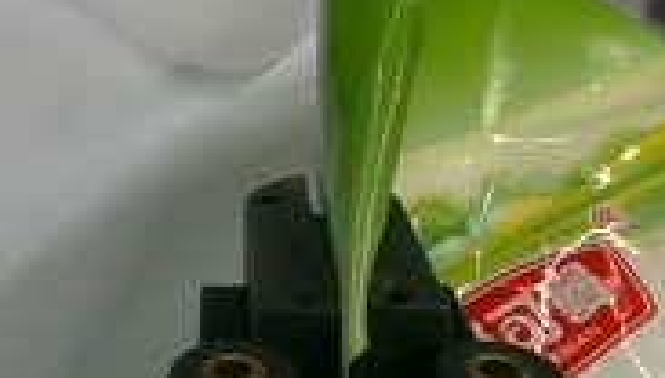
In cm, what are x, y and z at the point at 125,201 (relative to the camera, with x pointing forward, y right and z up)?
(16.1, -4.3, -0.3)

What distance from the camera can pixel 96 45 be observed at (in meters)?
0.18

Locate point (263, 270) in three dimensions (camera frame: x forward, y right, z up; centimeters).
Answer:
(8.7, -0.8, -0.9)

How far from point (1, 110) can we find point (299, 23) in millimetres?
69

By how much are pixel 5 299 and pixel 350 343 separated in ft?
0.29

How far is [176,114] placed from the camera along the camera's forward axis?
0.18 meters

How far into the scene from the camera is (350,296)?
83mm

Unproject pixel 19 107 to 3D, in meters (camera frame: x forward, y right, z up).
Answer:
(0.168, -0.069, 0.018)

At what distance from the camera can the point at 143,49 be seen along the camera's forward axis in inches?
7.30

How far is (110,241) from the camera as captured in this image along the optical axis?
155 mm

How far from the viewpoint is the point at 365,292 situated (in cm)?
8.3

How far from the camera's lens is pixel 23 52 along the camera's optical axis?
0.579 ft

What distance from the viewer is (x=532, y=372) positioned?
74mm

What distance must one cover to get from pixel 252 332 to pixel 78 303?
0.08 m

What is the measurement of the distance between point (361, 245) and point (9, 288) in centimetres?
8.7

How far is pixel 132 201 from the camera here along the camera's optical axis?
0.531 ft
